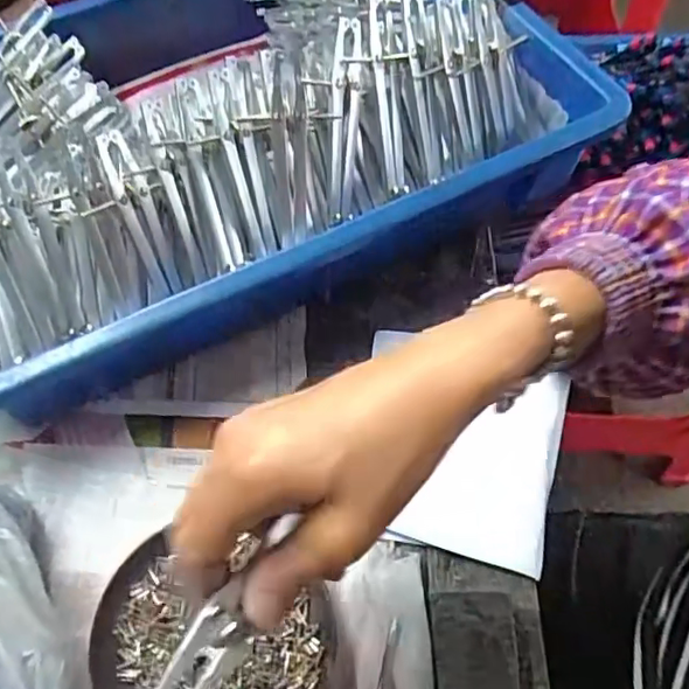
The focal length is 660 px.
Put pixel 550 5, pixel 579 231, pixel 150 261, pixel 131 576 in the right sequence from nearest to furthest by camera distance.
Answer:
pixel 579 231
pixel 131 576
pixel 150 261
pixel 550 5

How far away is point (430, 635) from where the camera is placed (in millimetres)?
336

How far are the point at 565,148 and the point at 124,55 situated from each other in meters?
0.322

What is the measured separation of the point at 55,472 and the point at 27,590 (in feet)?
0.336

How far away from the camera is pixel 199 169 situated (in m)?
0.379

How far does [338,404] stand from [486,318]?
0.229ft

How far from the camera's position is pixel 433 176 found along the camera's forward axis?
426 mm

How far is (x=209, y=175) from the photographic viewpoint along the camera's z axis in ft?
1.247

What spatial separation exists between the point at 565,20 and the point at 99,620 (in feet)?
4.609

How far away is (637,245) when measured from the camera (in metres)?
0.279

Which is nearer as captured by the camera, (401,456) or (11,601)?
(401,456)

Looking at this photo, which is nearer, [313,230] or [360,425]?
[360,425]

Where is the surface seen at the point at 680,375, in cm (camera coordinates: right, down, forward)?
(14.7, 1.3, 30.4)

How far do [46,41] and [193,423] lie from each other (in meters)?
0.267

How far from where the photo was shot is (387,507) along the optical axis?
23.1 cm

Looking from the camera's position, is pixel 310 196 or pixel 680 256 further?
pixel 310 196

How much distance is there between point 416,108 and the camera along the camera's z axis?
1.347 feet

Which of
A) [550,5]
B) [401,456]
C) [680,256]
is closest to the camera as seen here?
[401,456]

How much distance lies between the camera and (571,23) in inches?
54.19

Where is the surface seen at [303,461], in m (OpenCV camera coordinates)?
(-0.015, 0.040, 0.229)

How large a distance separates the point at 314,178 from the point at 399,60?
0.274ft

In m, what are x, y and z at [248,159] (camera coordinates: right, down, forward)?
(-0.057, -0.108, 0.384)

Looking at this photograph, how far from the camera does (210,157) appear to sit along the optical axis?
37.6cm
